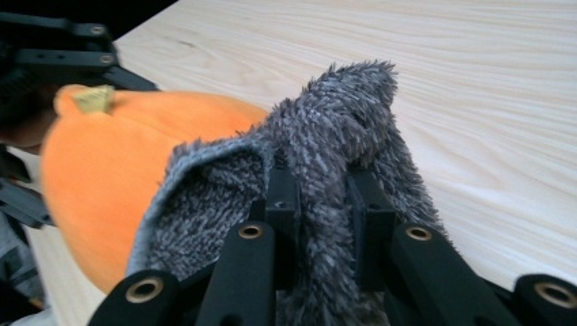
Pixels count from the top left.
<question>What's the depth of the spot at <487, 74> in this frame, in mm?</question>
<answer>227 mm.</answer>
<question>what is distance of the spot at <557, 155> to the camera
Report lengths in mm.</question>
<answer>173 mm.</answer>
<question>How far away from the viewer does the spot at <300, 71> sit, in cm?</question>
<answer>29.9 cm.</answer>
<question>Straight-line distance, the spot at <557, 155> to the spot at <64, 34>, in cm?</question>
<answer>29.3 cm.</answer>
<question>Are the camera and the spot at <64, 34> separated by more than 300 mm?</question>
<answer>Nope.</answer>
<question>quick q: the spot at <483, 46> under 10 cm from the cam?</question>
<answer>Nope.</answer>
